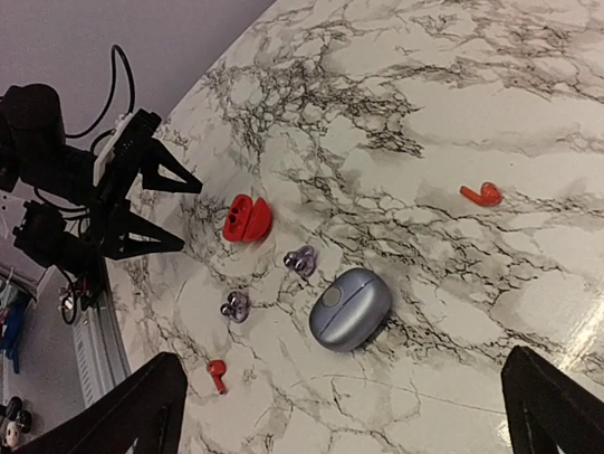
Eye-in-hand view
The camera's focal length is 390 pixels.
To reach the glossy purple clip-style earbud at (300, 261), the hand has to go left.
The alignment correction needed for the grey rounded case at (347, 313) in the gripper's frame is 3 millimetres right and 98 millimetres down.
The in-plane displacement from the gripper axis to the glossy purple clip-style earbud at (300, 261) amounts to 36 millimetres left and 113 millimetres down.
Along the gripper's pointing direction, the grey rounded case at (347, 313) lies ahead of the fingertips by 122 millimetres.
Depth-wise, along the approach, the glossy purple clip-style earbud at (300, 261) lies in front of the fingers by 200 millimetres.
